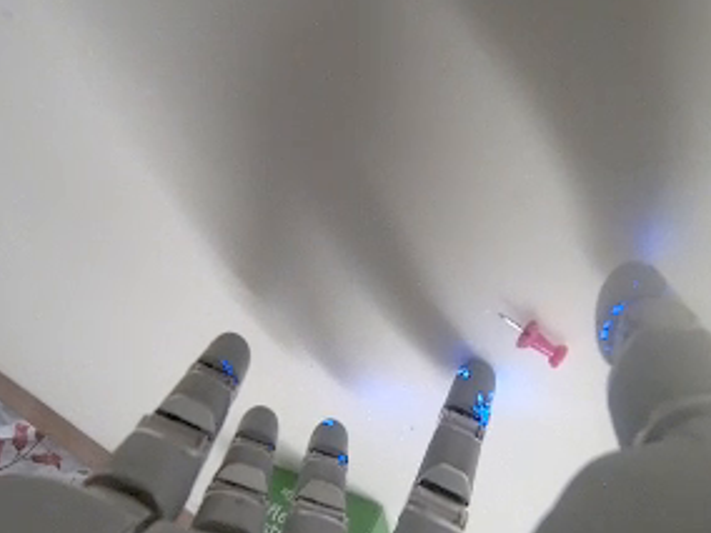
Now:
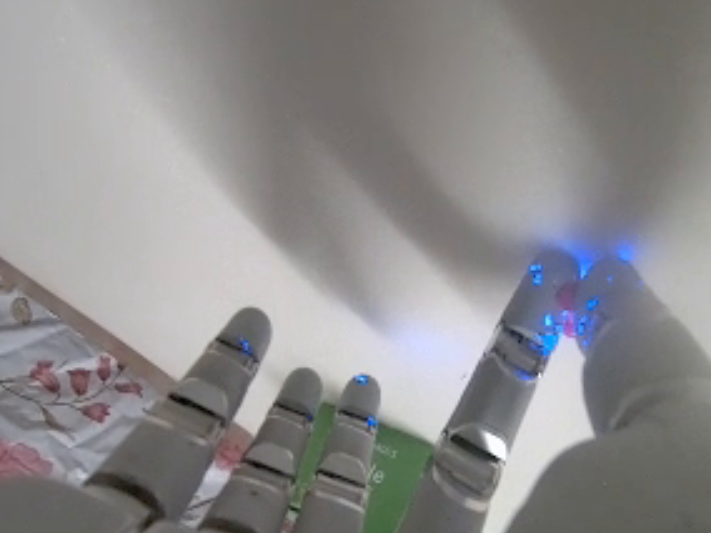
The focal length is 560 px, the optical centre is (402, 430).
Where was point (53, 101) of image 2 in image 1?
[2, 128]
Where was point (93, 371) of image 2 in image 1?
[8, 440]
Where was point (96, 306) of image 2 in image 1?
[21, 359]
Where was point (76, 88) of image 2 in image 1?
[29, 114]
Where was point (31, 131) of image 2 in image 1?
out of view
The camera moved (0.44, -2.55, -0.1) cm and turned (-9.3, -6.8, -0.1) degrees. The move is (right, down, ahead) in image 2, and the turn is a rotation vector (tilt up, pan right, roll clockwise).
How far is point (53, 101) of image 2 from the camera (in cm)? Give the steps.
Match in image 1: (2, 128)
Lens distortion: small, but non-square pixels can throw off triangulation
Estimated depth: about 20.4 cm
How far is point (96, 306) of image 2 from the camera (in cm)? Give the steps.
Match in image 1: (21, 359)
Lens distortion: small, but non-square pixels can throw off triangulation
Estimated depth: about 37.6 cm
